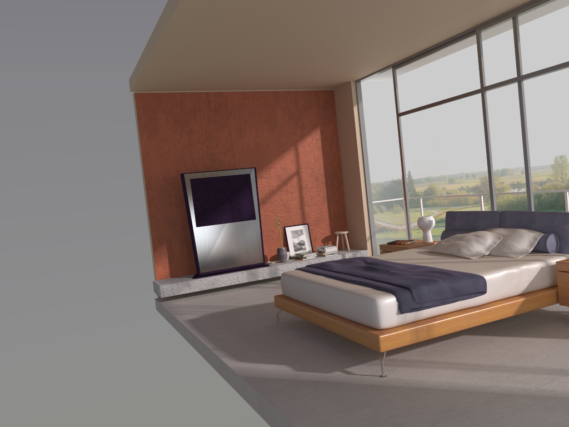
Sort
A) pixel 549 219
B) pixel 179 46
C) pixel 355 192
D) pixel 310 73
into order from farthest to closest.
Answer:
pixel 355 192 → pixel 310 73 → pixel 179 46 → pixel 549 219

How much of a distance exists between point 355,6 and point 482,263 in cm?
276

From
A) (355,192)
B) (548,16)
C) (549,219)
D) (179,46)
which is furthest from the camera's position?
(548,16)

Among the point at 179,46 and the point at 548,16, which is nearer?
the point at 179,46

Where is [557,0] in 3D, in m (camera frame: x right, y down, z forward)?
(2.96, -2.30, 5.33)

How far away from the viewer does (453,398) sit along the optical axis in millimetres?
3149

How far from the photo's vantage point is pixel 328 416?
308cm

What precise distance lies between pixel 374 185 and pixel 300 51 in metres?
19.3

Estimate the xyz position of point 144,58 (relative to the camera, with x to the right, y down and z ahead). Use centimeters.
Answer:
(-172, -191, 606)

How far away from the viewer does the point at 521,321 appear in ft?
14.9

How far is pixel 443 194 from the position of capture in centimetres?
2422

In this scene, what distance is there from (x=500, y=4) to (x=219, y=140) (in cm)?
446

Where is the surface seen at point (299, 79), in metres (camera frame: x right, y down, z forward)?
(0.24, -2.12, 7.79)

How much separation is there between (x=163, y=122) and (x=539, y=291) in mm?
5674

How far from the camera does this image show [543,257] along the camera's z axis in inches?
179

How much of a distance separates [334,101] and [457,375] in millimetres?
6252

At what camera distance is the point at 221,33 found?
5228mm

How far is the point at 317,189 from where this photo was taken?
8.74 meters

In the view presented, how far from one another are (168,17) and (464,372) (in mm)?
4041

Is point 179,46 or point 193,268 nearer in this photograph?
point 179,46

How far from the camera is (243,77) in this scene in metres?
7.25

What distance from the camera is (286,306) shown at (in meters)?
5.09

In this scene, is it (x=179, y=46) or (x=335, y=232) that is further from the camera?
(x=335, y=232)
